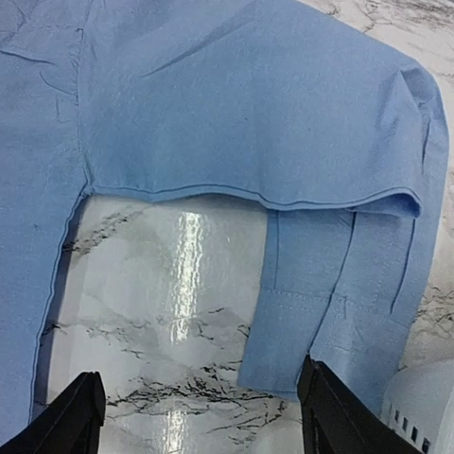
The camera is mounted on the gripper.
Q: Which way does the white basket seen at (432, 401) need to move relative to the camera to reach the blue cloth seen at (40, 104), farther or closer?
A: Farther
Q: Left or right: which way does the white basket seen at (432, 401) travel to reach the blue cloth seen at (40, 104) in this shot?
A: Left
